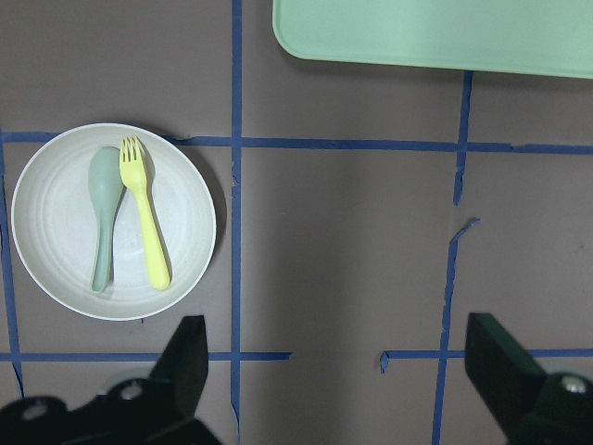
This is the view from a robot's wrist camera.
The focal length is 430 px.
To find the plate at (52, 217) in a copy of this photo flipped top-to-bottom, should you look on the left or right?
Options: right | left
left
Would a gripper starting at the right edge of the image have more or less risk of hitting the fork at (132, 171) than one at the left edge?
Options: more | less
less
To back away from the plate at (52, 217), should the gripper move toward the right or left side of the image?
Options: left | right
right
